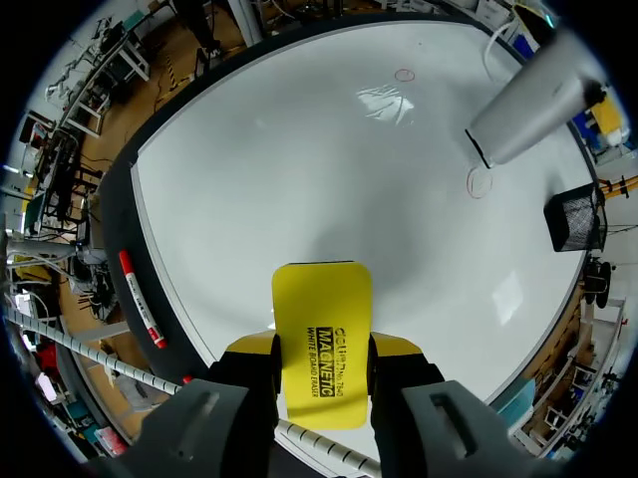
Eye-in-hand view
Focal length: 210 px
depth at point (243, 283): 18 cm
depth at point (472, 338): 17 cm
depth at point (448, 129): 18 cm
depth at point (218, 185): 19 cm
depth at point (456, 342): 17 cm
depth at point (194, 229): 19 cm
